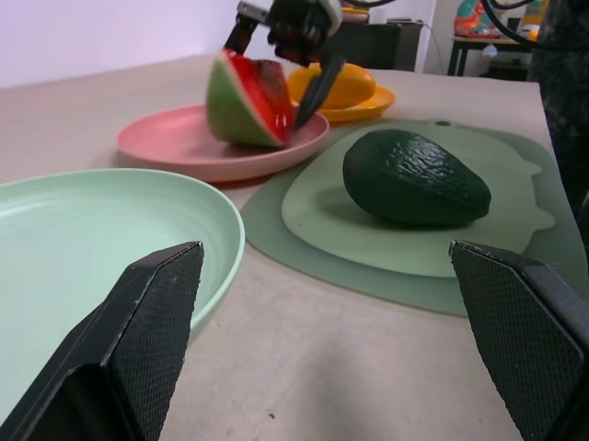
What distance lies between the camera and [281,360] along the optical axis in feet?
0.473

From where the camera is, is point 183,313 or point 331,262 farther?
point 331,262

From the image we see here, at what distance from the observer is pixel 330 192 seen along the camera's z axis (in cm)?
26.6

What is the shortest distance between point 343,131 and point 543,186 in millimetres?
194

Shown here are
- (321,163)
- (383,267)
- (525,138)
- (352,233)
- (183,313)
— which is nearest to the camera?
(183,313)

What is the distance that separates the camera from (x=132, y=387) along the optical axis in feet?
0.202

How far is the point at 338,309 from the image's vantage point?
6.63 inches

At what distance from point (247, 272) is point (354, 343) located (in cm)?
6.8

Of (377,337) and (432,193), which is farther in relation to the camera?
(432,193)

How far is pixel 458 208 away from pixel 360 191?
0.187 ft

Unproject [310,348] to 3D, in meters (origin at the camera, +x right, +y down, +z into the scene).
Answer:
(0.007, 0.052, 0.149)

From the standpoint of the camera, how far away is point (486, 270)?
8.4cm

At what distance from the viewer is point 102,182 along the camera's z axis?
0.817 feet

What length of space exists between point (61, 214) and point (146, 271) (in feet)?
0.654

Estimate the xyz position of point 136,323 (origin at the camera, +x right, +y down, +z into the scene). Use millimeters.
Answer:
(-28, 18, 64)

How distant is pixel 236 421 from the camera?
0.123 meters

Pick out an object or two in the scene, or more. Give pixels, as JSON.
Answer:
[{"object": "dark cabinet", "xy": [386, 41]}]

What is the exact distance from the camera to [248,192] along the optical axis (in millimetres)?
267
